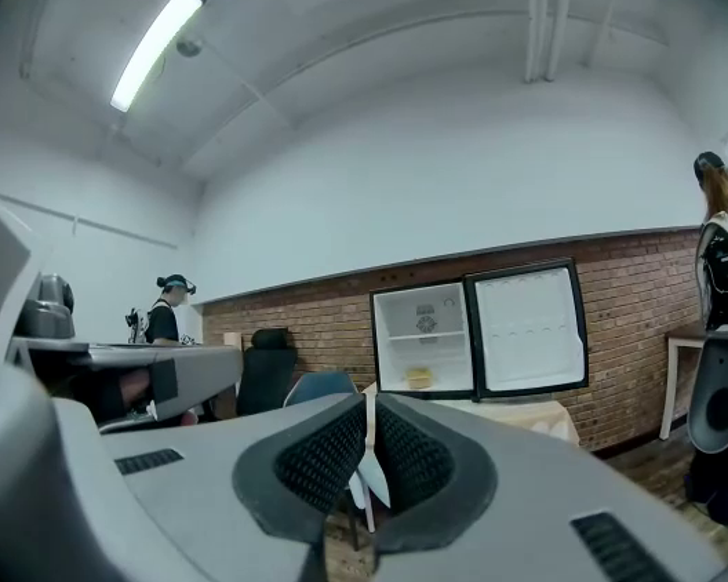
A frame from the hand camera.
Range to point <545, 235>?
0.91 m

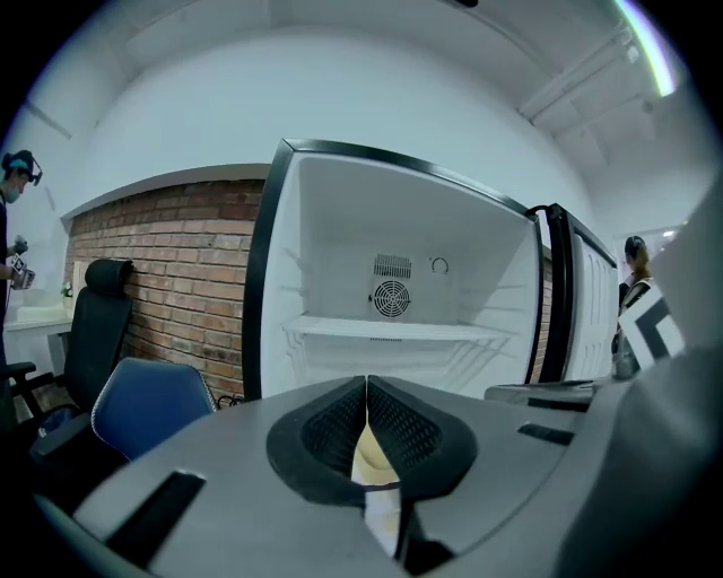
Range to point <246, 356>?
0.15 m

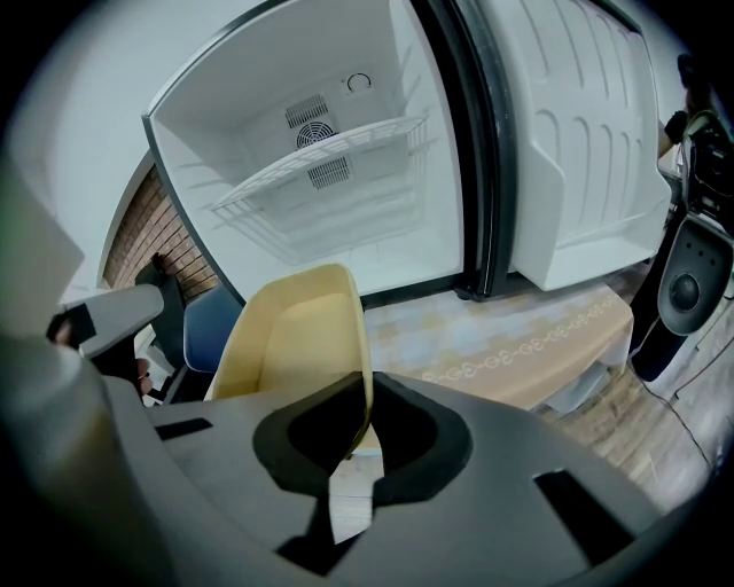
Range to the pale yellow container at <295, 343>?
0.16 m

